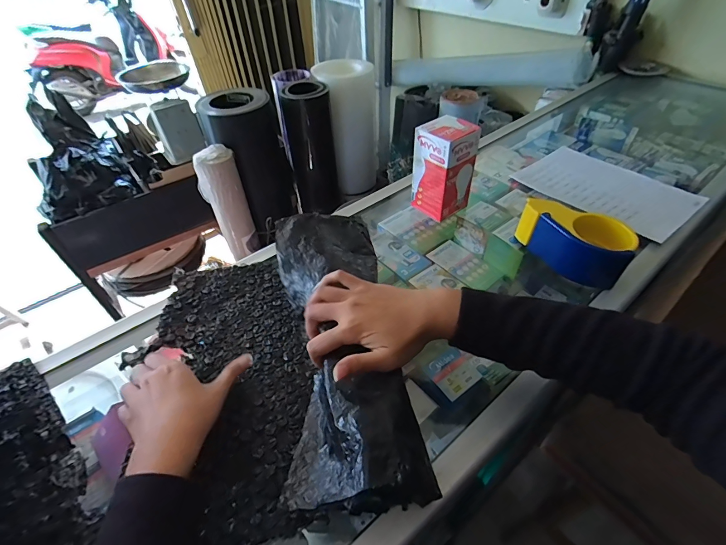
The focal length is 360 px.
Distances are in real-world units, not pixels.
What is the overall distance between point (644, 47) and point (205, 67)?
6.453 feet

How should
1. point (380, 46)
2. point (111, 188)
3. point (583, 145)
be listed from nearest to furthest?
1. point (583, 145)
2. point (111, 188)
3. point (380, 46)

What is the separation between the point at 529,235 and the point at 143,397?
0.49 metres

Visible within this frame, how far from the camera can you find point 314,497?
26.0 centimetres

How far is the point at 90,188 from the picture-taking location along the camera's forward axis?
4.217 ft

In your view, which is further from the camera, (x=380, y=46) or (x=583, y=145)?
(x=380, y=46)

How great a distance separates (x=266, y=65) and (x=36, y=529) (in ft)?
8.13

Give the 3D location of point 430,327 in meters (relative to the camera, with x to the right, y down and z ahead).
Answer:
(0.058, 0.047, 0.308)

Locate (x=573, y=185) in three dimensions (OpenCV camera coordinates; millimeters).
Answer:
(368, -153, 636)

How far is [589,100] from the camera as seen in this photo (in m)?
1.10

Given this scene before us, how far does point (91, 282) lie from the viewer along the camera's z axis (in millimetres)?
1413

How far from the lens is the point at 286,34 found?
7.245 ft

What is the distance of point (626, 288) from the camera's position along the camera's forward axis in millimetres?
532

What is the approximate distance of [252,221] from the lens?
1315 mm

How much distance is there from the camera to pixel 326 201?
1.51 meters

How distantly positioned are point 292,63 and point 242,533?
101.08 inches

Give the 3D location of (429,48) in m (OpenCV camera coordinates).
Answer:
(0.291, -0.984, 1.592)

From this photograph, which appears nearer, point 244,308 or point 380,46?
point 244,308

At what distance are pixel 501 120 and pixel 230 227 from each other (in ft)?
3.30

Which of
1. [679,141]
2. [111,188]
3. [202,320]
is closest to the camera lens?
[202,320]

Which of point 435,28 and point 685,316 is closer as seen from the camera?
point 685,316

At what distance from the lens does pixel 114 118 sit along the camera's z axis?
63.11 inches

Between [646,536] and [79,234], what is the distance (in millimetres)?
1709
